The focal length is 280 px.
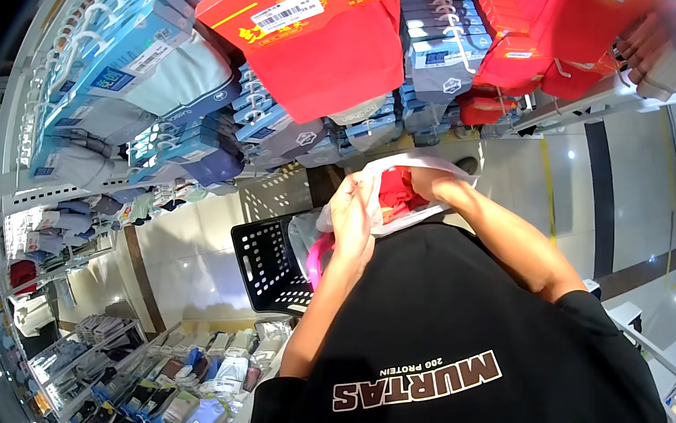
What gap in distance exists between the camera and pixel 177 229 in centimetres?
193.5

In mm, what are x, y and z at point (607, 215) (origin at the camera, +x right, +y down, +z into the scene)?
(1845, -44, 1219)

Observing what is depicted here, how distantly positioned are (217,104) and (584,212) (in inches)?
79.73

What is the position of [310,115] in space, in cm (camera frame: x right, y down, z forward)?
(-3.0, -9.8, 26.9)

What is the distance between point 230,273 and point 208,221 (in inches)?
16.17

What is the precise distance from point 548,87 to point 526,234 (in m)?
0.392

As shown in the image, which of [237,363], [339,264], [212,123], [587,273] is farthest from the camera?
[587,273]

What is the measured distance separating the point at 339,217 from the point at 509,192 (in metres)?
1.337

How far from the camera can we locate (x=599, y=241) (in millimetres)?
1253

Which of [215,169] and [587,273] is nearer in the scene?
[215,169]

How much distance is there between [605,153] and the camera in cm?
117.0

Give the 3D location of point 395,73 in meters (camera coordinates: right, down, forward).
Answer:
(0.049, -0.131, 0.231)

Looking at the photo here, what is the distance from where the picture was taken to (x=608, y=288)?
1186 millimetres

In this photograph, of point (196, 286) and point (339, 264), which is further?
point (196, 286)

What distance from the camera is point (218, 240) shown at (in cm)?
183.8

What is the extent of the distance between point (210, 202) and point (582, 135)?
101.56 inches

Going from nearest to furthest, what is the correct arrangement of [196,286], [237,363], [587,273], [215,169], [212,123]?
[212,123]
[215,169]
[237,363]
[587,273]
[196,286]

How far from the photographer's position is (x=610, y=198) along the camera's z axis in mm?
1203

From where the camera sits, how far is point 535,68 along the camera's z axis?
39.9 centimetres

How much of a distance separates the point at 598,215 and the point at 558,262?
5.752 feet

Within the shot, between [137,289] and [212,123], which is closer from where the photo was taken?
[212,123]

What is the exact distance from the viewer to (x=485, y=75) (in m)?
0.459

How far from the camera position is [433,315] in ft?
0.870
